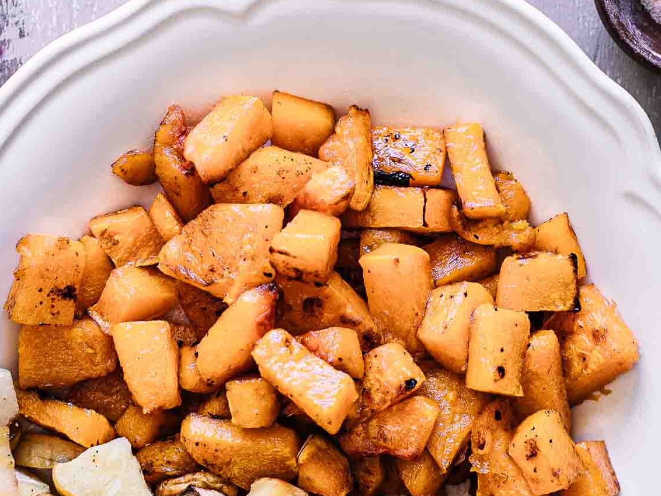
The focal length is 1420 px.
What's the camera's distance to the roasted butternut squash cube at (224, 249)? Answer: about 431 mm
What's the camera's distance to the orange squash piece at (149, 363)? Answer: about 436 mm
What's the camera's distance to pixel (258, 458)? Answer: about 437 mm
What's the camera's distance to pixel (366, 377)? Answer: about 429 mm
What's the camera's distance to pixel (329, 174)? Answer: about 428 mm
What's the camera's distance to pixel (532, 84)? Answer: about 434 mm
